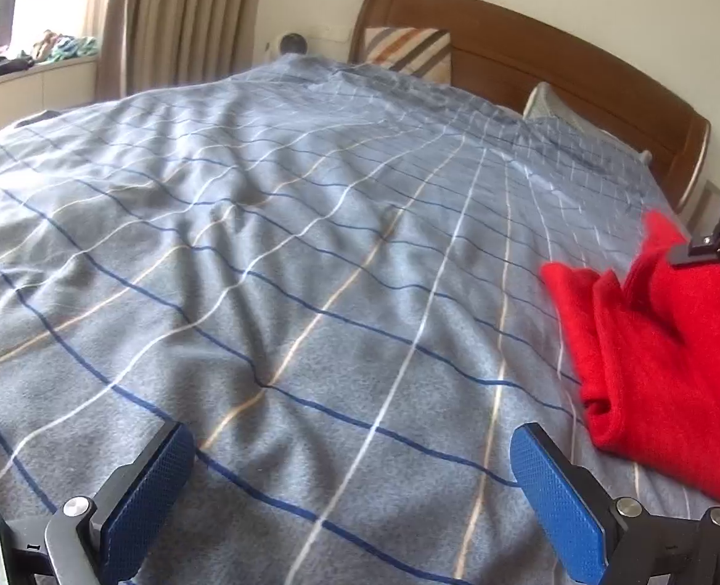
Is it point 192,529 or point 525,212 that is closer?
point 192,529

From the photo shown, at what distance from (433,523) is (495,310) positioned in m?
0.150

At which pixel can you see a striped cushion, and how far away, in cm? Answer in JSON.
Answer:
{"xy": [408, 52], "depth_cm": 143.1}

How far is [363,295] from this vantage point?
8.27 inches

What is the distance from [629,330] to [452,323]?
0.156 m

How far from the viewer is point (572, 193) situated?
0.707m

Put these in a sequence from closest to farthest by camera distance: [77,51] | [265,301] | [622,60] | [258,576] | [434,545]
[258,576] < [434,545] < [265,301] < [77,51] < [622,60]

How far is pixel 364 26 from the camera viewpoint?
1.507m

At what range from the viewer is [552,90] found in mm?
1297

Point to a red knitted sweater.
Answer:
[682,364]

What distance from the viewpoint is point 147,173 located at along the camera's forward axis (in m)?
0.278

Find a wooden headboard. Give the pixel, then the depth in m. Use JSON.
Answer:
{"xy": [540, 61], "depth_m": 1.337}

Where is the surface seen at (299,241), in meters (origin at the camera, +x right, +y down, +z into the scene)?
(-0.038, -0.033, 0.240)

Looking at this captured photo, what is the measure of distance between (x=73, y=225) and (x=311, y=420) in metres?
0.195

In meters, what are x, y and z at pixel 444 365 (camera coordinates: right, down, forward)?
(0.041, 0.035, 0.179)

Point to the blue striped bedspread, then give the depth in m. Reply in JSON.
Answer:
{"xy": [294, 277], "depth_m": 0.208}

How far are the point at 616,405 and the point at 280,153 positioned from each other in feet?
1.149

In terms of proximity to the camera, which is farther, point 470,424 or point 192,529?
point 470,424

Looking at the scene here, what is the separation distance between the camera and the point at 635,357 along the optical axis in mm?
202

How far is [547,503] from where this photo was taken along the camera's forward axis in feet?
0.255

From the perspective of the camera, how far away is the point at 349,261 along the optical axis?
0.236 metres
